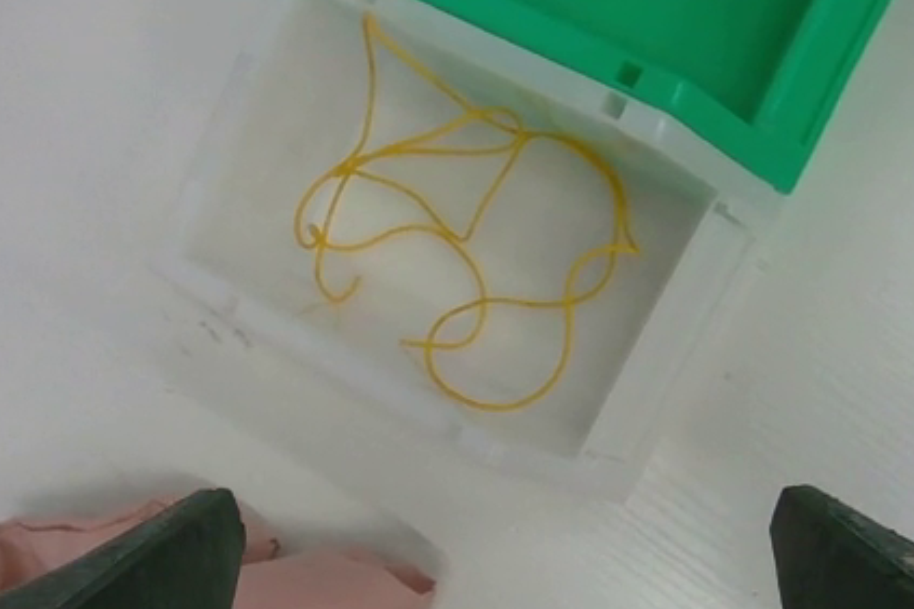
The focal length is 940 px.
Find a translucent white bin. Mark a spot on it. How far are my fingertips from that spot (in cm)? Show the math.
Where the fingertips would meet: at (503, 502), depth ≈ 14.9 cm
Translucent white bin: at (230, 247), depth ≈ 34.6 cm
Ahead = object depth - fingertip depth = 34.6 - 14.9 = 19.7 cm
Right of the fingertips ≈ -10.4 cm
Down from the fingertips ≈ -7.0 cm
Straight-line distance = √(ahead² + right² + down²) = √(19.7² + (-10.4)² + (-7.0)²) = 23.4 cm
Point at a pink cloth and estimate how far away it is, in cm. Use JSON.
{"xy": [331, 607], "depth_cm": 34.9}
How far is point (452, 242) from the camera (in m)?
0.371
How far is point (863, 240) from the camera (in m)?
0.336
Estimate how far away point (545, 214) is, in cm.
36.2
